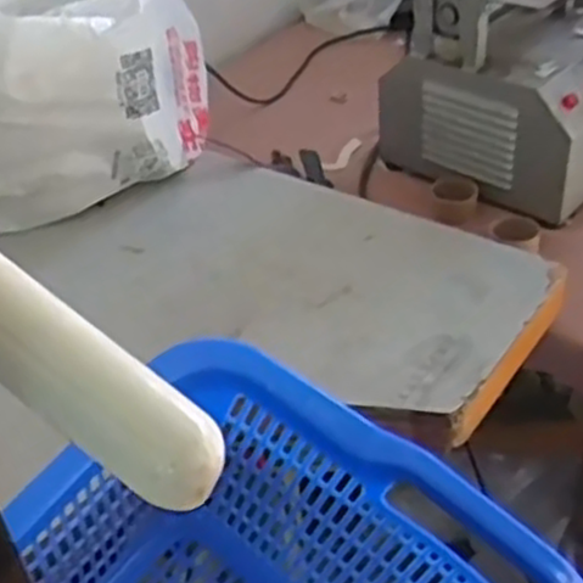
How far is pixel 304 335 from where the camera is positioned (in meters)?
0.606

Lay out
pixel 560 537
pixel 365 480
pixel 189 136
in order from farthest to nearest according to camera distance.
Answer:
pixel 560 537 → pixel 189 136 → pixel 365 480

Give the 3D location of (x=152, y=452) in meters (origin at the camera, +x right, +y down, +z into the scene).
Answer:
(-0.030, 0.035, 0.192)

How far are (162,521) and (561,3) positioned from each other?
59.8 centimetres

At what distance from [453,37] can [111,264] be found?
1.148 ft

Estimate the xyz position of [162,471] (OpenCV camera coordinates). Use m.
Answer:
(-0.028, 0.039, 0.192)

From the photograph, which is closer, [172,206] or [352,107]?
[172,206]

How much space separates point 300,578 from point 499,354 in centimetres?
20.1

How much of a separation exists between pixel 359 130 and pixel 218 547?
493 mm

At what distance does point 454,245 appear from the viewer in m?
0.680

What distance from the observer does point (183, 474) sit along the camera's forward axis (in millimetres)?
192

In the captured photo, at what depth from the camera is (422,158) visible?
839 millimetres

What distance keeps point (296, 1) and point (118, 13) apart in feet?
1.724

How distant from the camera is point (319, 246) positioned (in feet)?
2.293

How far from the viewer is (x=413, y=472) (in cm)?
48.9

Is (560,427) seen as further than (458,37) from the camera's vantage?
Yes

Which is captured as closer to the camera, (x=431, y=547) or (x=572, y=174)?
(x=431, y=547)

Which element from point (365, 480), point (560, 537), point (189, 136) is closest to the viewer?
point (365, 480)

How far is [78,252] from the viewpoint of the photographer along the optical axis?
0.726 meters

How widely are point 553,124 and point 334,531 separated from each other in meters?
0.382

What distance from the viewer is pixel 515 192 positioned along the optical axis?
790 millimetres

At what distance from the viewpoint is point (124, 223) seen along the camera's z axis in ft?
2.457

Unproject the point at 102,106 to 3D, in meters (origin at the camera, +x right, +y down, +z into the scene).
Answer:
(-0.148, -0.145, 0.695)
